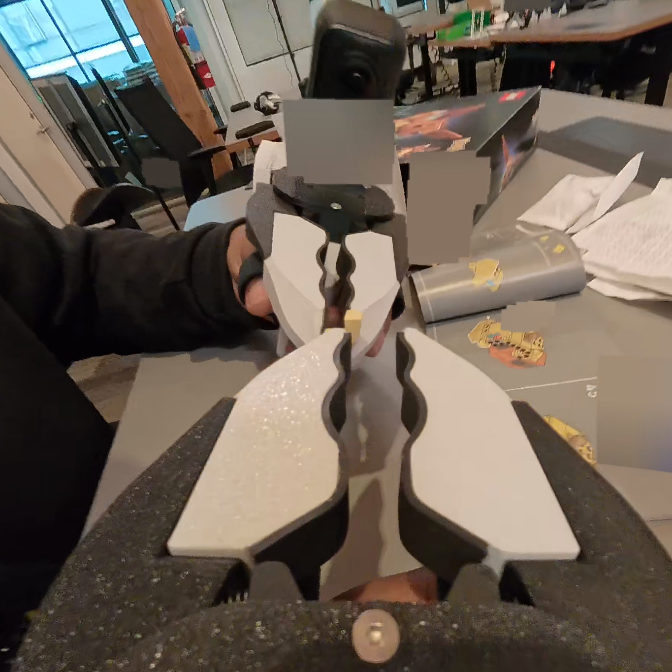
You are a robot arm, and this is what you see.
> For this image, determine the depth of point (571, 272). Measure in centimeters. Round it. Number only.
29
> I'd like to know which is nearer the camera: point (68, 120) or point (657, 48).
point (68, 120)
> Who's farther from the camera here, point (122, 487) or point (426, 645)?
point (122, 487)
> What's the depth of point (585, 9) in this frame? Measure in centimeters. Round it. Number only.
258
> distance from camera to point (435, 113)? Measure in centimeters. Round it. Number only.
57
